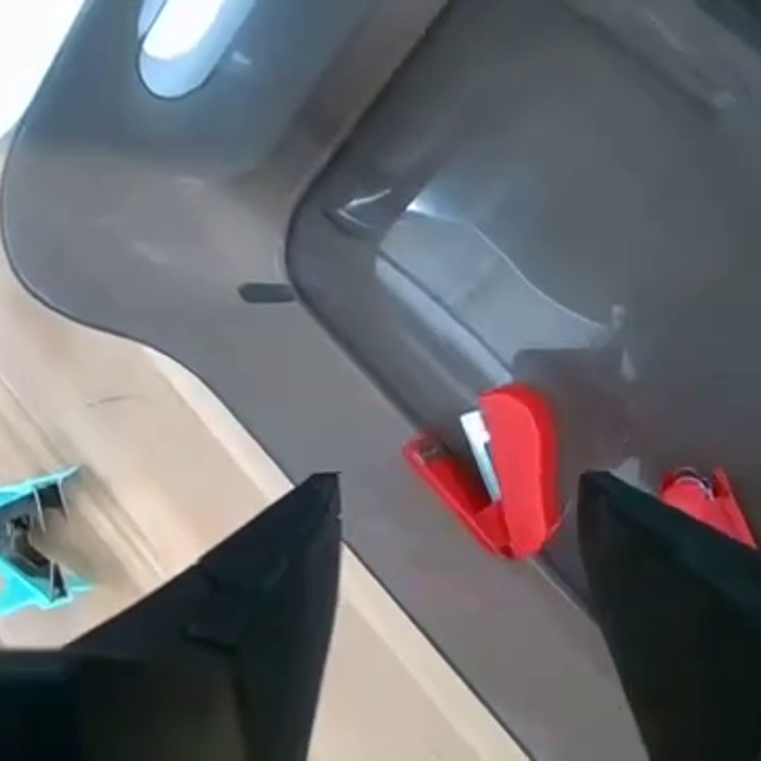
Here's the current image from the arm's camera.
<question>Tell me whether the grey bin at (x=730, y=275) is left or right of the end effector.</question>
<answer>Should be right.</answer>
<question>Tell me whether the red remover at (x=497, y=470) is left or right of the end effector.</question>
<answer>Should be right.</answer>
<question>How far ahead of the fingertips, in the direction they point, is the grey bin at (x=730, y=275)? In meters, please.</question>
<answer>About 0.054 meters, forward only.</answer>
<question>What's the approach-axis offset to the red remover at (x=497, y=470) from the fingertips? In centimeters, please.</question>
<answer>Around 4.4 centimeters to go.</answer>
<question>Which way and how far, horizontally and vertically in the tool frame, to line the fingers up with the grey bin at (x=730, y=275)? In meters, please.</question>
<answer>It's 0.063 meters to the right and 0.025 meters up.</answer>
